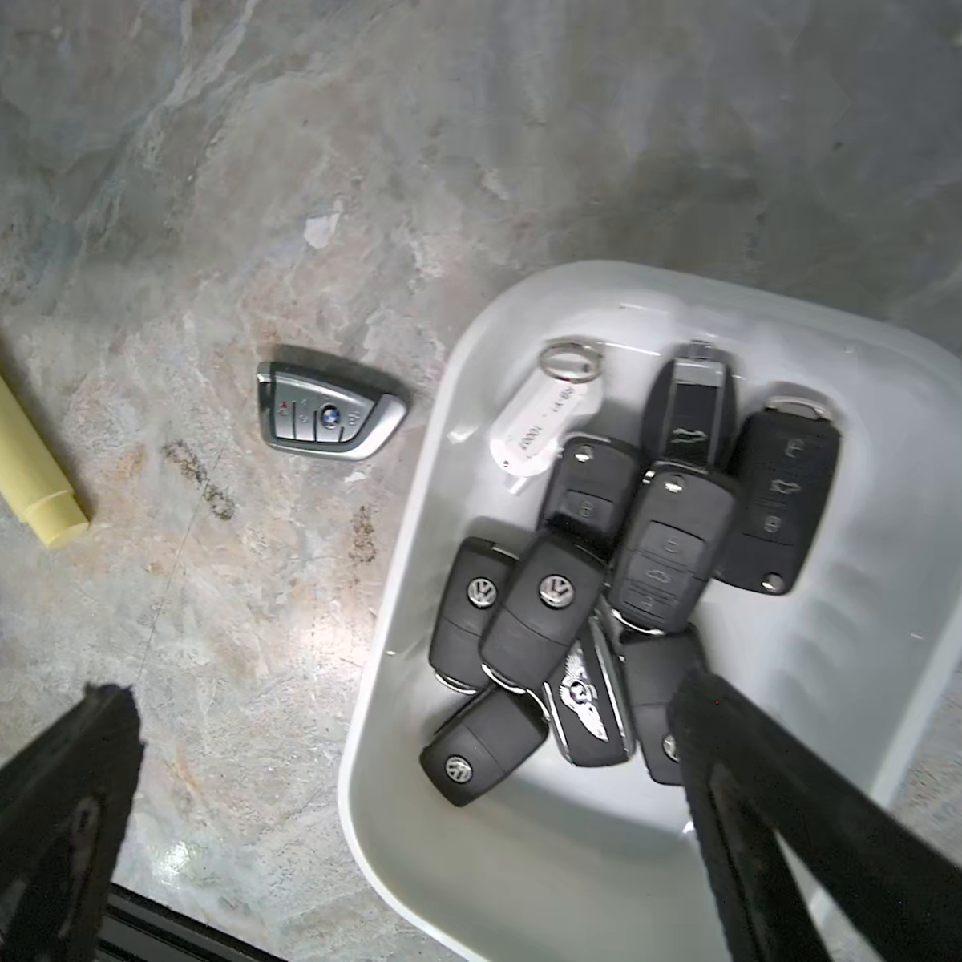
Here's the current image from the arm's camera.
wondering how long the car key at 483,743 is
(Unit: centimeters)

6.3 cm.

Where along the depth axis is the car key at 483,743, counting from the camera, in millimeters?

251 mm.

